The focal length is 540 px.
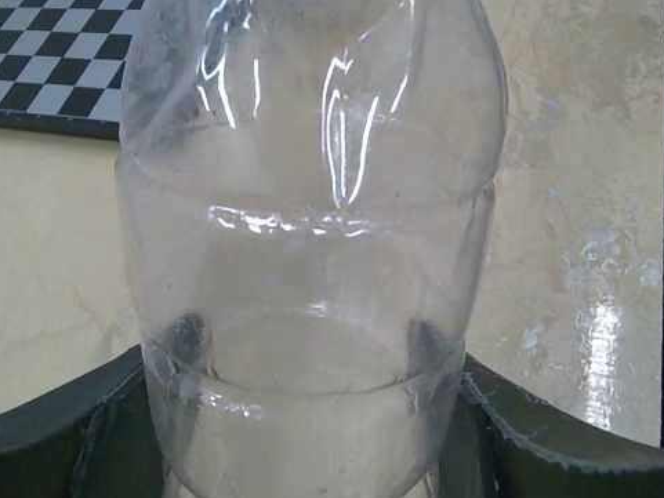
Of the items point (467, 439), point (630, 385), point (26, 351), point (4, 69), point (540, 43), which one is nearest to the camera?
point (467, 439)

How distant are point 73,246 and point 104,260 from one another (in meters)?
0.03

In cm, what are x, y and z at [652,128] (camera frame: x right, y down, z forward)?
(23.1, -8.7, 38.3)

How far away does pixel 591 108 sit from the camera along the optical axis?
402 millimetres

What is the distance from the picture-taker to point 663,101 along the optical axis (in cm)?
39.3

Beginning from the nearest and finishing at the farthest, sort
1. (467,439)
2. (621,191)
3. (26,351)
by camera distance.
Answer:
(467,439) → (621,191) → (26,351)

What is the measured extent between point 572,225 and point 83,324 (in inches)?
13.76

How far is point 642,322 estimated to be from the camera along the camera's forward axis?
31.8cm

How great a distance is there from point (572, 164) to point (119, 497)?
1.211 feet

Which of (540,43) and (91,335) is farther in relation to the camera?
(540,43)

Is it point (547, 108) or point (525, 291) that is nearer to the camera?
point (525, 291)

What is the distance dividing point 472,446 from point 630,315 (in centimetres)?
27.8

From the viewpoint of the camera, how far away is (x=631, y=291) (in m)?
0.33

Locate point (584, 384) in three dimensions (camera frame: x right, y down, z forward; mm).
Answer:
(145, 78, 307)

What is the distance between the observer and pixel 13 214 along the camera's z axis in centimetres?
45.8

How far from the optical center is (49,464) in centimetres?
7.1

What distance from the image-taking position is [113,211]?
0.44 meters

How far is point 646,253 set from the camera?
338mm

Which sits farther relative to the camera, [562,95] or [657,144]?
[562,95]

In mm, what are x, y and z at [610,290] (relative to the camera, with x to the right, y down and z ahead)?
(173, 26, 331)

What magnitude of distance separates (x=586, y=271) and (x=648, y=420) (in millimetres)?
94

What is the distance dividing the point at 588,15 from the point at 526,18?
5.0 cm

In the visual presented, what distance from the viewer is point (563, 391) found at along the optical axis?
1.007 feet
